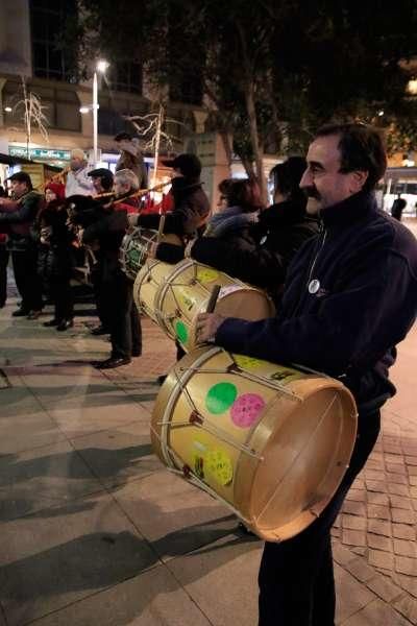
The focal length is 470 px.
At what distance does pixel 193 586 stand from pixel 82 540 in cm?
71

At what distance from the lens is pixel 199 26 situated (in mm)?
11961

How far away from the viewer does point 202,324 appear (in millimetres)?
1831

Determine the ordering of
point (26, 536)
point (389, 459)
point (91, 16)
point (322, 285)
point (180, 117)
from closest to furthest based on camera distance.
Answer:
point (322, 285), point (26, 536), point (389, 459), point (91, 16), point (180, 117)

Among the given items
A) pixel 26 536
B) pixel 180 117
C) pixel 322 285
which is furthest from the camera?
pixel 180 117

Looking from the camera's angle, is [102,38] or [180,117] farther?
[180,117]

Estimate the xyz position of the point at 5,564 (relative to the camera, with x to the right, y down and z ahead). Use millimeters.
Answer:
(-1069, 1327, 2498)

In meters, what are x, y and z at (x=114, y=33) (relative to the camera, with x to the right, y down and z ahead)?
(-2.61, -7.71, 13.11)

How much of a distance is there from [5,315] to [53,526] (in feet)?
17.1

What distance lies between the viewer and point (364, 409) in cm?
176

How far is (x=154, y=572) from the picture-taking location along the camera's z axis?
2.49 metres

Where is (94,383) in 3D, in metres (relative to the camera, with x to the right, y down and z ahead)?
(-1.18, 0.73, 4.89)

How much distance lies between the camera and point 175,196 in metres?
4.66

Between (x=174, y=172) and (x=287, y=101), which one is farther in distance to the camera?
(x=287, y=101)

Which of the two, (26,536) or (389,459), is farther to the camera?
(389,459)

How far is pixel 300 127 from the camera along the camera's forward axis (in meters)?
14.4

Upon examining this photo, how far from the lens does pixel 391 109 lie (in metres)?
13.6

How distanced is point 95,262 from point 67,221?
4.17ft

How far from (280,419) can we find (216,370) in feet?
1.21

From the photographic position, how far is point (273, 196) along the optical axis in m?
3.00

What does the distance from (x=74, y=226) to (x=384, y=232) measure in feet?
17.0

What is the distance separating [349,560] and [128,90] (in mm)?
36146

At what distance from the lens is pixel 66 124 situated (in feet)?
105
